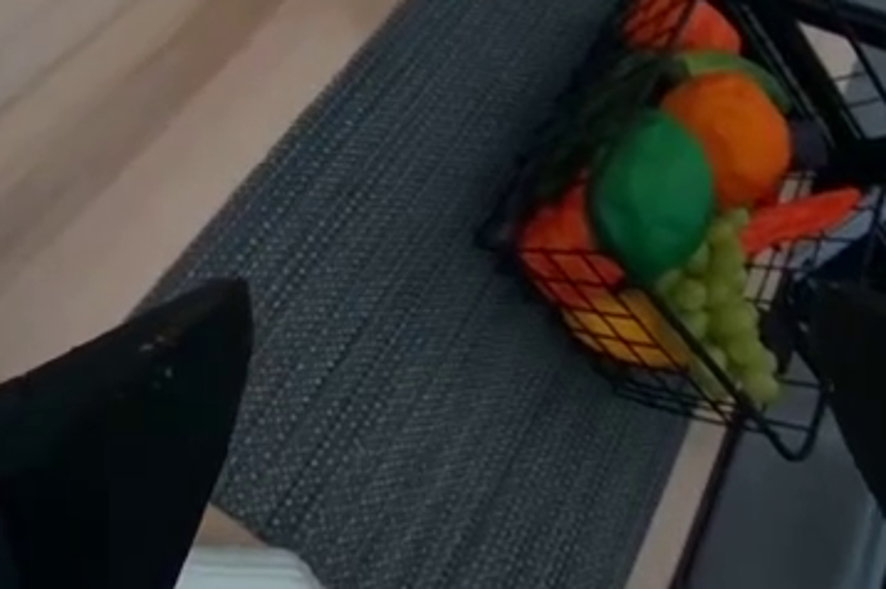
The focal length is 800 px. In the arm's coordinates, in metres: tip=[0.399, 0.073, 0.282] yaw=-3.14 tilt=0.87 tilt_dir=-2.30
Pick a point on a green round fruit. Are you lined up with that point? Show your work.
Green round fruit: at (649, 196)
Where the gripper would land if lowered vertically: (60, 371)
Error right in the image ≈ 0.225 m
Error up in the image ≈ 0.084 m
Image right, in the arm's axes = (cos(yaw), sin(yaw)) = (cos(-3.14), sin(-3.14)) = (-1.000, -0.002)
Image up, in the arm's axes = (-sin(yaw), cos(yaw)) = (0.002, -1.000)
Move = error right · image right + error up · image up = 0.225 · (-1.000, -0.002) + 0.084 · (0.002, -1.000) = (-0.225, -0.084) m
Target = tip + move = (0.399, 0.073) + (-0.225, -0.084) = (0.174, -0.011) m
Distance to move = √((-0.225)² + (-0.084)²) = 0.240 m
Lined up (within 0.02 m)? 0.240 ≥ 0.02, so no
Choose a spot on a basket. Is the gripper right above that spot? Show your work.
Basket: at (632, 337)
Where the gripper would land if lowered vertically: (60, 371)
Error right in the image ≈ 0.296 m
Error up in the image ≈ 0.024 m
Image right, in the arm's axes = (cos(yaw), sin(yaw)) = (cos(-3.14), sin(-3.14)) = (-1.000, -0.002)
Image up, in the arm's axes = (-sin(yaw), cos(yaw)) = (0.002, -1.000)
Move = error right · image right + error up · image up = 0.296 · (-1.000, -0.002) + 0.024 · (0.002, -1.000) = (-0.296, -0.025) m
Target = tip + move = (0.399, 0.073) + (-0.296, -0.025) = (0.103, 0.048) m
Distance to move = √((-0.296)² + (-0.025)²) = 0.297 m
Lined up (within 0.02 m)? 0.297 ≥ 0.02, so no
